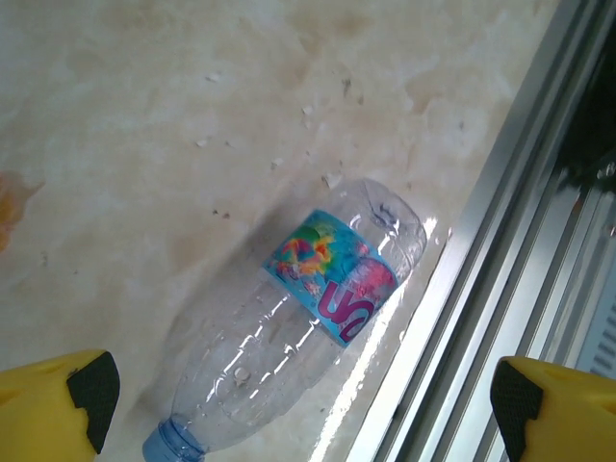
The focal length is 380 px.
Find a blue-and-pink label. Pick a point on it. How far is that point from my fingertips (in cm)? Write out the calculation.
Where the fingertips would meet: at (304, 372), depth: about 9.4 cm
Blue-and-pink label: at (323, 264), depth: about 19.8 cm
Ahead = object depth - fingertip depth = 19.8 - 9.4 = 10.4 cm
Right of the fingertips: about 1.1 cm
Down from the fingertips: about -1.9 cm
Straight-line distance = sqrt(ahead^2 + right^2 + down^2) = sqrt(10.4^2 + 1.1^2 + (-1.9)^2) = 10.6 cm
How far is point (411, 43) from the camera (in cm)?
31.0
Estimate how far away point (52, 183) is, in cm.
24.6
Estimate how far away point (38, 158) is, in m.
0.25
